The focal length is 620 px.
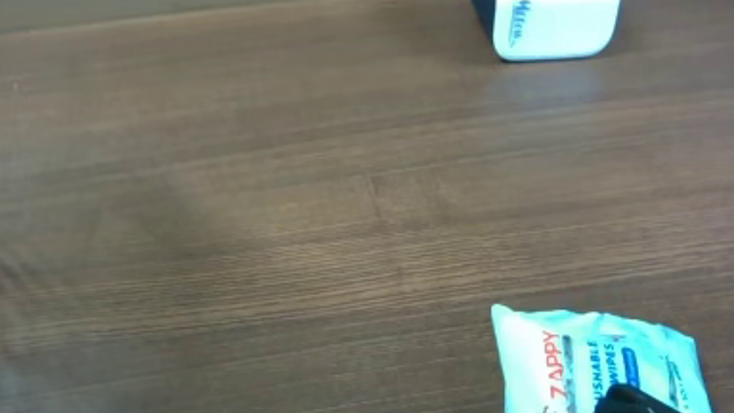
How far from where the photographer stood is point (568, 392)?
0.237 m

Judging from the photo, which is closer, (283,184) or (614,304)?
(614,304)

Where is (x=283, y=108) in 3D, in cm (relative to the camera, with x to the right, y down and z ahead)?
(-6.0, -7.0, 43.7)

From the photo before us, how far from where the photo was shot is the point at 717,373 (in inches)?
11.08

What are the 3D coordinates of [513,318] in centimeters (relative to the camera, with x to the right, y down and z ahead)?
(5.9, 4.6, 26.9)

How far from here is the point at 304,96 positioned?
449 mm

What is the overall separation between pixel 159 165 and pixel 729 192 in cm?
33.2

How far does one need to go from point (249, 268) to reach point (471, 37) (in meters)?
0.299

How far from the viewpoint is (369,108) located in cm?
43.8

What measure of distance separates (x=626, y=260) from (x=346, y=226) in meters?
0.141

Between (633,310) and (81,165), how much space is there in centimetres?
32.5

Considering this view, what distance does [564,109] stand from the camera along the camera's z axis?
437 mm

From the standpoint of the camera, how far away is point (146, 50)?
504 mm

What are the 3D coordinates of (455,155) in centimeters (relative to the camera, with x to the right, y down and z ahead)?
(5.3, -3.2, 39.8)

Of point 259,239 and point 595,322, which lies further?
point 259,239

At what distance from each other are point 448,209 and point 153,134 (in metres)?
0.204

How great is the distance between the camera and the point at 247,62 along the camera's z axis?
490 mm

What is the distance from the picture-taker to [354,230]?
1.126 ft

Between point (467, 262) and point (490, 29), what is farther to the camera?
point (490, 29)

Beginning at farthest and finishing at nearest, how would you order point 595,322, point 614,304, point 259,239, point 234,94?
point 234,94 → point 259,239 → point 614,304 → point 595,322

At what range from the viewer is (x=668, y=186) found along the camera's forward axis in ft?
1.240

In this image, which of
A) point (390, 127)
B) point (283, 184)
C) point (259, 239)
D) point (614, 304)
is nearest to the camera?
point (614, 304)

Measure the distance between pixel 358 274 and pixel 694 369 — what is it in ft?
0.479
